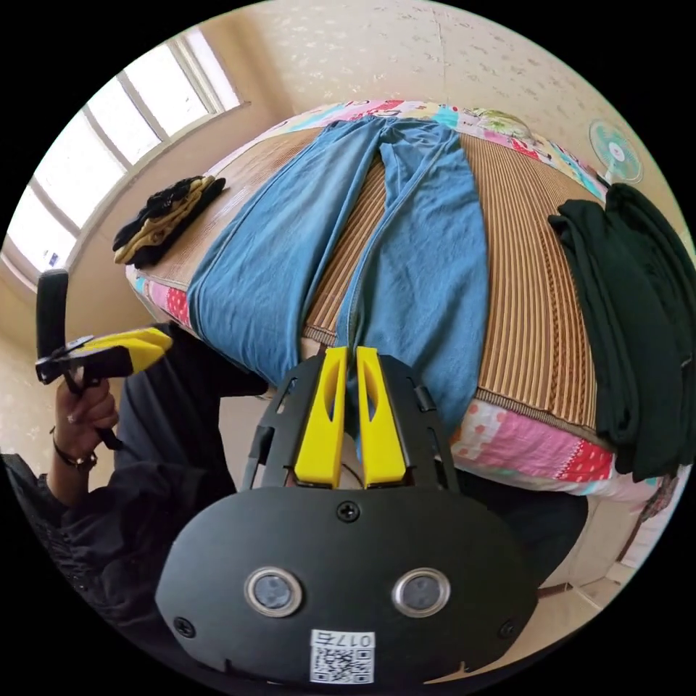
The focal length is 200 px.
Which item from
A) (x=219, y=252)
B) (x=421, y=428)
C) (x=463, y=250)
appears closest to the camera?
(x=421, y=428)

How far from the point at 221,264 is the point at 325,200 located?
17.8 centimetres

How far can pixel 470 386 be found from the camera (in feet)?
0.485

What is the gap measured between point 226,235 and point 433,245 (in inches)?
12.41

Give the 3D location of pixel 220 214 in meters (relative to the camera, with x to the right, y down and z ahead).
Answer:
(-0.290, -0.322, 0.342)

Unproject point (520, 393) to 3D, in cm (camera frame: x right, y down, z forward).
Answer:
(15.2, 3.3, 13.7)

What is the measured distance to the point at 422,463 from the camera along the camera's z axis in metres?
0.060

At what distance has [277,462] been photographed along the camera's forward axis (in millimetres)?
61

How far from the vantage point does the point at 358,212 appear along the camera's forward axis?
23.9 cm

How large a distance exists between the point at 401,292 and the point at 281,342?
12.7 cm

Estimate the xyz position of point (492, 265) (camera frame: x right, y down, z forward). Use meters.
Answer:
(0.165, -0.101, 0.182)

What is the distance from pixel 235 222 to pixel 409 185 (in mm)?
292

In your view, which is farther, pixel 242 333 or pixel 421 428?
pixel 242 333

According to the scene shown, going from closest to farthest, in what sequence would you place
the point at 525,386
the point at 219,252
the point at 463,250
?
the point at 525,386 < the point at 463,250 < the point at 219,252

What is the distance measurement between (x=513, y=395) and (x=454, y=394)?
5.8 centimetres

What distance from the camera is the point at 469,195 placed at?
0.211m

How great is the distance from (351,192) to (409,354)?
24.6cm

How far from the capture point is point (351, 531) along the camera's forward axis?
0.039 metres

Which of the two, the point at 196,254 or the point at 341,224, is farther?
the point at 196,254

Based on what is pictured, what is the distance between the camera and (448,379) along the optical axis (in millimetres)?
153

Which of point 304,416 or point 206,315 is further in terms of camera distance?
point 206,315

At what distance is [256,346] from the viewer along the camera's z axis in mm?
212

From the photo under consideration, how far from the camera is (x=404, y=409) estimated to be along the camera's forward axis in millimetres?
80
